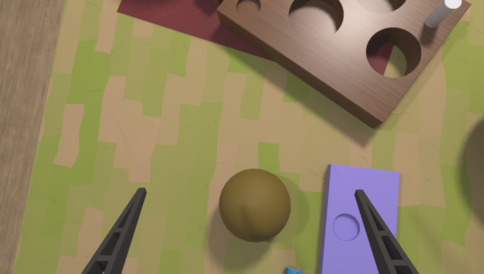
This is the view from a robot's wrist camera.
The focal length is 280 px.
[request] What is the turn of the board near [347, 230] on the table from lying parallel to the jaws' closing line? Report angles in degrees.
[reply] 83
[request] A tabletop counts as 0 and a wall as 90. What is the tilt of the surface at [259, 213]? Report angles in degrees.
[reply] 11
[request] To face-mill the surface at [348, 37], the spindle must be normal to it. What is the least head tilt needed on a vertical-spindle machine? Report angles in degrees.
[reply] 0
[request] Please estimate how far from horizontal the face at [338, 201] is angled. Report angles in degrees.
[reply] 0
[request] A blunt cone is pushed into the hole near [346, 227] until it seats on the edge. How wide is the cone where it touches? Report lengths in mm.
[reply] 24
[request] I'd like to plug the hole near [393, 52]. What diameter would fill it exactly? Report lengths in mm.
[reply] 49
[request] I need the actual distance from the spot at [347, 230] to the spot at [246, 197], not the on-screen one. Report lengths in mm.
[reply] 108
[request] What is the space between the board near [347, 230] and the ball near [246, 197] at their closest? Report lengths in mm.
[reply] 37
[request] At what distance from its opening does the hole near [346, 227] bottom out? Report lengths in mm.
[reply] 4
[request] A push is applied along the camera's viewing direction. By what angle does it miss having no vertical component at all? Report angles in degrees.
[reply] 80
